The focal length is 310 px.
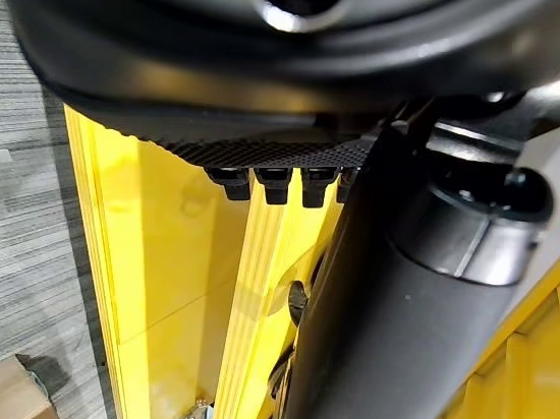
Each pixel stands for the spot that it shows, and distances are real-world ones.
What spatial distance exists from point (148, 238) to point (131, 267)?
0.07 m

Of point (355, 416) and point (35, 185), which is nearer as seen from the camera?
point (355, 416)

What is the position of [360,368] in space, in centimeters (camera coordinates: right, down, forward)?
(1.7, 3.3, 6.0)

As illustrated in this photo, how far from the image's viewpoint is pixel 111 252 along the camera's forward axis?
2.042 feet

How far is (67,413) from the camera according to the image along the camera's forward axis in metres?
1.05

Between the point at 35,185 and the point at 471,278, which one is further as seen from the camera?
the point at 35,185

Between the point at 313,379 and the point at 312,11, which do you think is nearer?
the point at 312,11

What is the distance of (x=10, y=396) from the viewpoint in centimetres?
73.9

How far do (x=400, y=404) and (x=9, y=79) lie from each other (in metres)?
0.77

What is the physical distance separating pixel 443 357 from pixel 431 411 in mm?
18

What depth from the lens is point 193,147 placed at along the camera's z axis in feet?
0.31

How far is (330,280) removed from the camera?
0.214 ft

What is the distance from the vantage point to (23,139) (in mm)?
637

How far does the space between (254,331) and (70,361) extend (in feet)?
2.96

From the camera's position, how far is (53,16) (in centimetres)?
4.7

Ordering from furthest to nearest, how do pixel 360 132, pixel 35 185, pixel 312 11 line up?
pixel 35 185 → pixel 360 132 → pixel 312 11

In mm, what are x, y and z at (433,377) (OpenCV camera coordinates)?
(30, 33, 56)

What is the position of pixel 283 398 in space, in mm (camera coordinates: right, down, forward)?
(1, 59, 93)

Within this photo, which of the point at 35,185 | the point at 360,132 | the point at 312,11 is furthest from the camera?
the point at 35,185

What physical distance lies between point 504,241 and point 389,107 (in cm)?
2.8

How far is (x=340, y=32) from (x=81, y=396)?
140.7cm

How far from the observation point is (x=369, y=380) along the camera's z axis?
60 millimetres

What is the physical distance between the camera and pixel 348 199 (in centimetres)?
6.5
